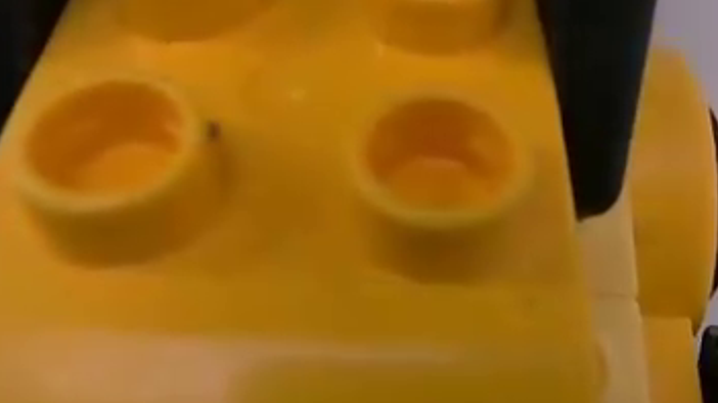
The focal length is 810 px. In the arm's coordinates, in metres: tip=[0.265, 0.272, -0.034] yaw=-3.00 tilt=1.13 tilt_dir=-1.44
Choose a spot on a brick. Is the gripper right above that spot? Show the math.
Brick: pixel (289, 136)
Spot straight below the gripper: (439, 377)
Error right in the picture ≈ -0.010 m
Error up in the picture ≈ -0.006 m (as if seen from straight overhead; perspective puts the point's pixel above the landing spot)
Picture right, in the arm's axes = (cos(yaw), sin(yaw)) = (cos(-3.00), sin(-3.00)) = (-0.990, -0.141)
Picture up, in the arm's axes = (-sin(yaw), cos(yaw)) = (0.141, -0.990)
Move = error right · picture right + error up · picture up = -0.010 · (-0.990, -0.141) + (-0.006) · (0.141, -0.990) = (0.009, 0.007) m
New position = tip + move = (0.265, 0.272) + (0.009, 0.007) = (0.274, 0.279) m
Length of the move = √(0.009² + 0.007²) = 0.011 m
Lined up (within 0.02 m)? 0.011 < 0.02, so yes
